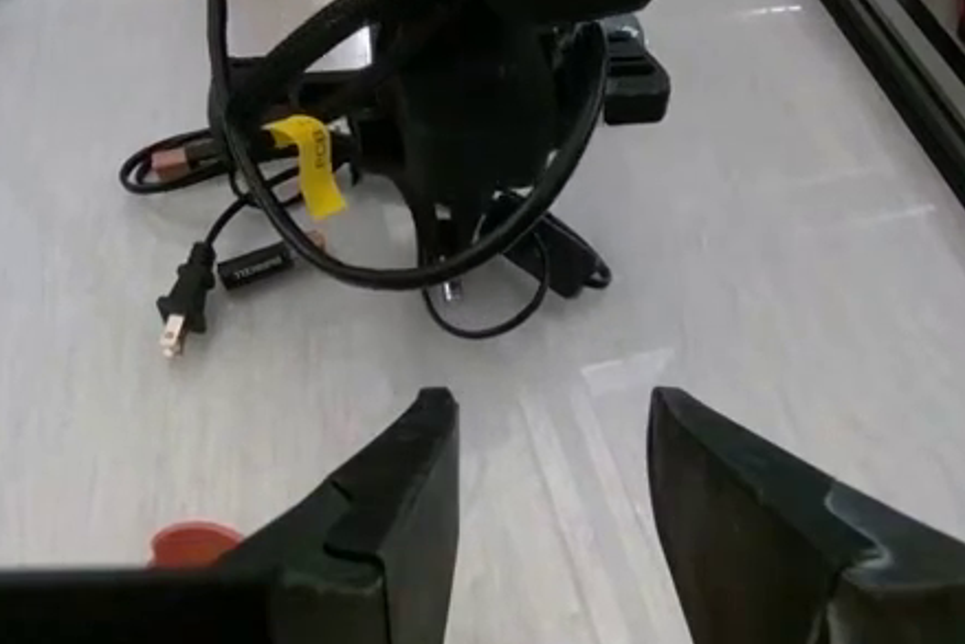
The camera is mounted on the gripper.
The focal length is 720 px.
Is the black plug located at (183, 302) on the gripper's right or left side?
left
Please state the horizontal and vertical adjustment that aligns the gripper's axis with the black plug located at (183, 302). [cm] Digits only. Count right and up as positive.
-15.1, -5.3
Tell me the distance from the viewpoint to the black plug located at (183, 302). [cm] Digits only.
31.9
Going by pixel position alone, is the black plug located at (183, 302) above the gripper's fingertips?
yes
